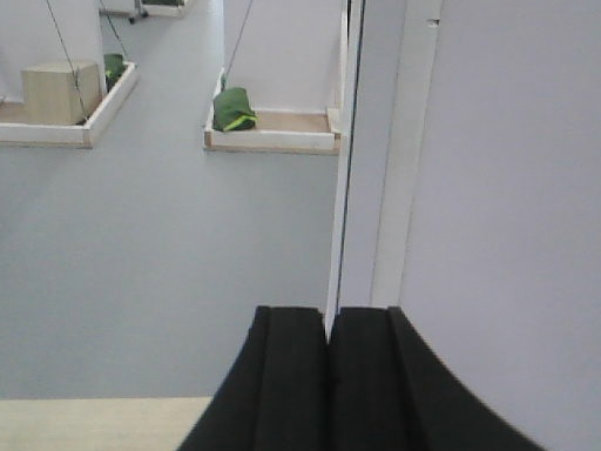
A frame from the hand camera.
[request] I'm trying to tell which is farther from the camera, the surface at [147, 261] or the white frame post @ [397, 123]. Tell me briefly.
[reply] The surface at [147, 261], by depth.
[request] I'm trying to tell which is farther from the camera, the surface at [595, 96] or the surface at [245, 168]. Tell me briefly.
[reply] The surface at [245, 168], by depth.
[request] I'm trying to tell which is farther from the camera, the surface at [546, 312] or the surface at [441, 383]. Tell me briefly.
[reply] The surface at [546, 312], by depth.
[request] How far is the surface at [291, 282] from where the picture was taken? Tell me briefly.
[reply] Looks like 1.904m.
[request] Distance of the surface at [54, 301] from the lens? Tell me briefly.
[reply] Maybe 1.773m.
